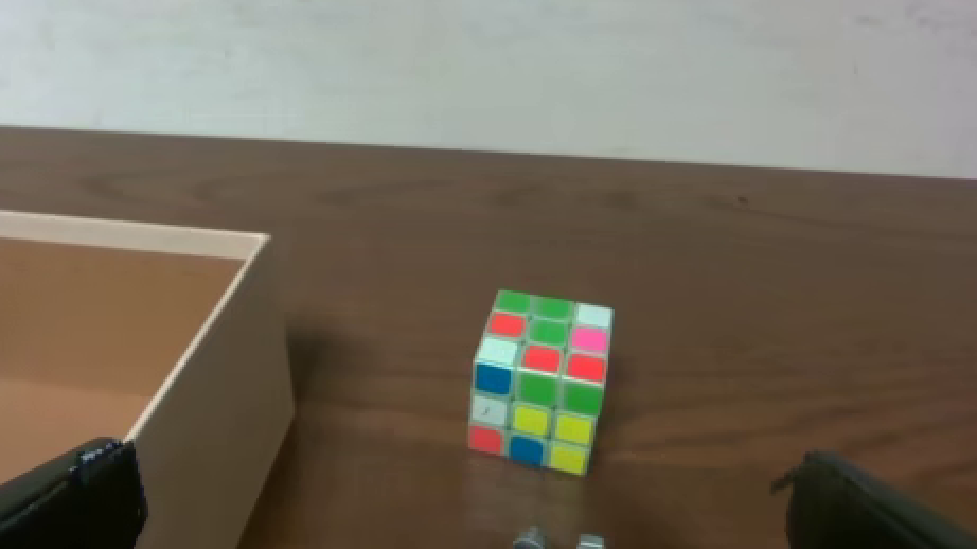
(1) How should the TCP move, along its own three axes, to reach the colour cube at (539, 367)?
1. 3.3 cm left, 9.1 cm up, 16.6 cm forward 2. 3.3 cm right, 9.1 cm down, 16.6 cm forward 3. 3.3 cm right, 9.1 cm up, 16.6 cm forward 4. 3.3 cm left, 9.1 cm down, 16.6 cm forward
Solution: 2
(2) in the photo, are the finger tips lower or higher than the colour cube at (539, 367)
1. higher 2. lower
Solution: 2
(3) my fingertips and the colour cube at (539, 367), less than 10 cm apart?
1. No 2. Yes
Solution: 1
